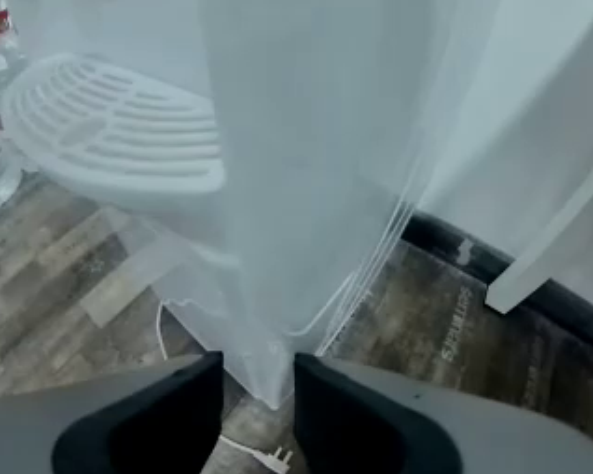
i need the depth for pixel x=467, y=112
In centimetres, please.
40.2 centimetres
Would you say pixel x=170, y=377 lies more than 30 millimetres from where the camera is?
yes
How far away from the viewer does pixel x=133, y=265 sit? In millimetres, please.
538 millimetres
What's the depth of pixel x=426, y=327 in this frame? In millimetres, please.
507 millimetres
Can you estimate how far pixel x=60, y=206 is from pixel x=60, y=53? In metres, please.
0.712 metres
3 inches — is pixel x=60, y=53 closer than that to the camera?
no
